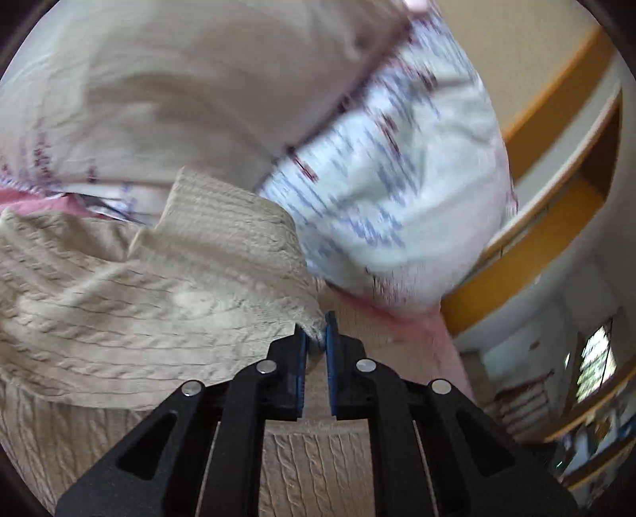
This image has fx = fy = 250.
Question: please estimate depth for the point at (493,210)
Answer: 31.6cm

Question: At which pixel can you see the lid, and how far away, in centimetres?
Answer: no lid in this image

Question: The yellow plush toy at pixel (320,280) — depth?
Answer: yellow plush toy not found

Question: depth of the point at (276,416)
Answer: 6.3cm

